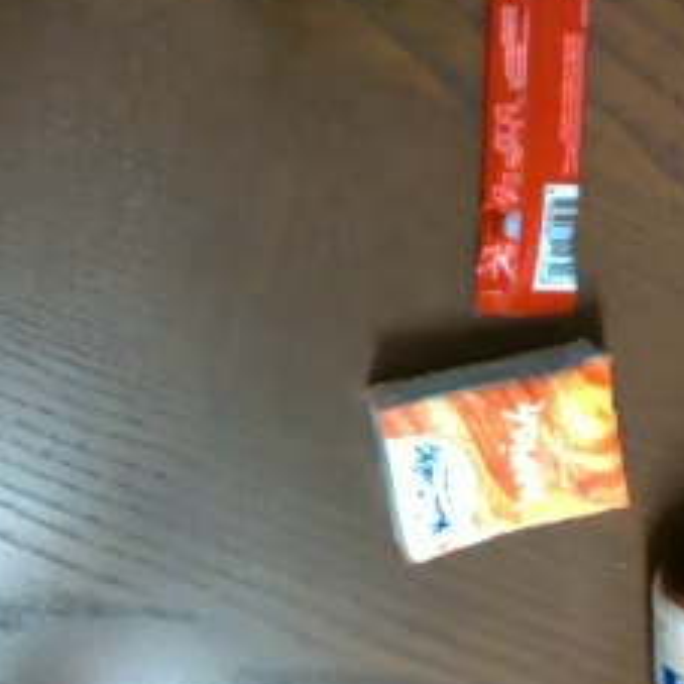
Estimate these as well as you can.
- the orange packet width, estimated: 5 cm
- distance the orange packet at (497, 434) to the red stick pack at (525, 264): 5 cm
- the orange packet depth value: 29 cm
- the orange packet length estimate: 7 cm
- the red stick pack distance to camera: 30 cm
